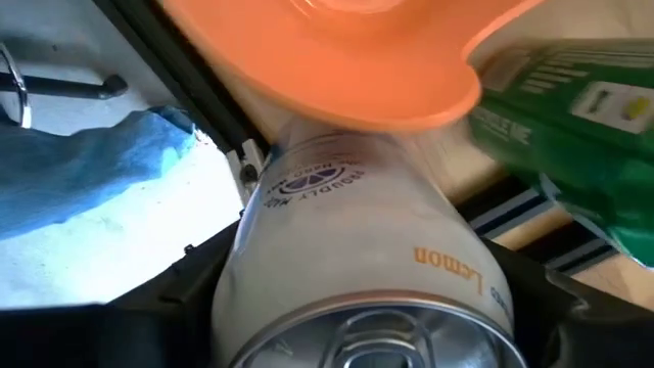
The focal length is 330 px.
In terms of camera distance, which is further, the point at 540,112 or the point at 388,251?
the point at 540,112

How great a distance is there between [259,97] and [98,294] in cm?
131.2

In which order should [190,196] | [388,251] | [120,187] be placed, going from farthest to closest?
[190,196], [120,187], [388,251]

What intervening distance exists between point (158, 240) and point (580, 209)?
45.59 inches

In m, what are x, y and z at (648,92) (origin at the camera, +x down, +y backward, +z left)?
(-0.024, -0.086, -0.084)

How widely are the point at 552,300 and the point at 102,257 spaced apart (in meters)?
1.310

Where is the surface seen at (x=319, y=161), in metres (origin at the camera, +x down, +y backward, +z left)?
(-0.006, -0.090, 0.002)

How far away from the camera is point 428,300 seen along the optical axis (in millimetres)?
57

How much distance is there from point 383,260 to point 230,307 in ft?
0.100

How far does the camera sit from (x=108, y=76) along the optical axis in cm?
87.2

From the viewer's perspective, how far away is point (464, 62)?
0.299 ft

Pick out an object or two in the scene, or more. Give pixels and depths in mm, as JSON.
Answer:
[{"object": "green can", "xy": [572, 133], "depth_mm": 102}, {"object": "silver lemon soda can", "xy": [357, 235], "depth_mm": 64}]

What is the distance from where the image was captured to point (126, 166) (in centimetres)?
59.5

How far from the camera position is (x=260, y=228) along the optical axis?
0.246ft

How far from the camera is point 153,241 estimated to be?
1.065m

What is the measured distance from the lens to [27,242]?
106.0 cm

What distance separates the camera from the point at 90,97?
861 millimetres

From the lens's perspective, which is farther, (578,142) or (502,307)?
(578,142)
